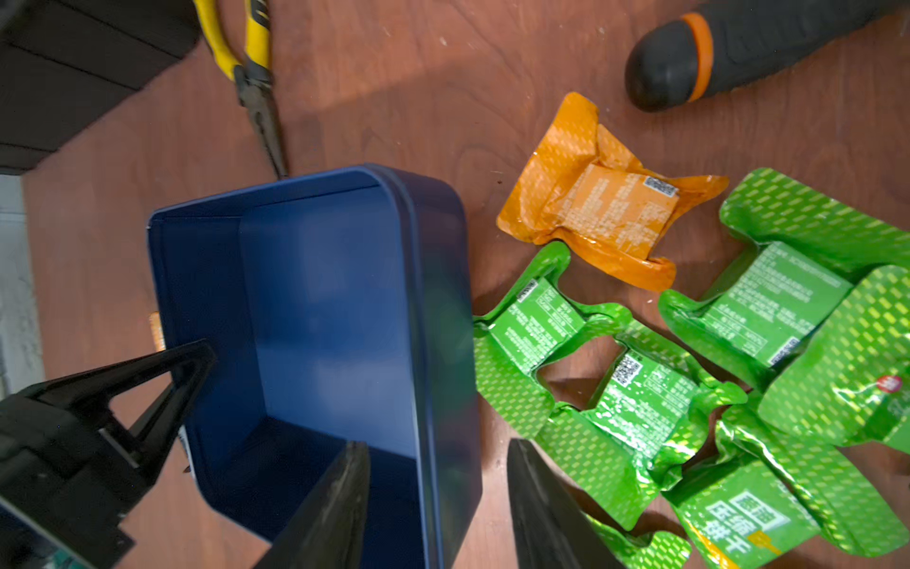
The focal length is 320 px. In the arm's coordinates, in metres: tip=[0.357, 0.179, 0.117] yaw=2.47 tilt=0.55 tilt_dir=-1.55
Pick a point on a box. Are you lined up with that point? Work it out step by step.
Box: pixel (320, 305)
Spot straight below the gripper: (502, 374)
Error right in the picture ≈ -0.133 m
Error up in the picture ≈ 0.027 m
Picture right, in the arm's axes = (cos(yaw), sin(yaw)) = (cos(2.47), sin(2.47)) = (-0.783, 0.622)
Picture up, in the arm's axes = (-sin(yaw), cos(yaw)) = (-0.622, -0.783)
Move = error right * picture right + error up * picture up = -0.133 * (-0.783, 0.622) + 0.027 * (-0.622, -0.783) = (0.087, -0.104) m
Target = tip + move = (0.357, 0.179) + (0.087, -0.104) = (0.444, 0.075) m
Distance to move = sqrt(0.087^2 + (-0.104)^2) = 0.136 m
Lined up (within 0.02 m)? 0.136 >= 0.02, so no
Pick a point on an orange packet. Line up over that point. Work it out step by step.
Orange packet: pixel (606, 207)
Spot straight below the gripper: (502, 374)
Error right in the picture ≈ 0.049 m
Error up in the picture ≈ 0.082 m
Picture right, in the arm's axes = (cos(yaw), sin(yaw)) = (cos(2.47), sin(2.47)) = (-0.783, 0.622)
Picture up, in the arm's axes = (-sin(yaw), cos(yaw)) = (-0.622, -0.783)
Move = error right * picture right + error up * picture up = 0.049 * (-0.783, 0.622) + 0.082 * (-0.622, -0.783) = (-0.089, -0.034) m
Target = tip + move = (0.357, 0.179) + (-0.089, -0.034) = (0.268, 0.145) m
Distance to move = sqrt((-0.089)^2 + (-0.034)^2) = 0.095 m
Lined up already (within 0.02 m)? 0.095 >= 0.02, so no
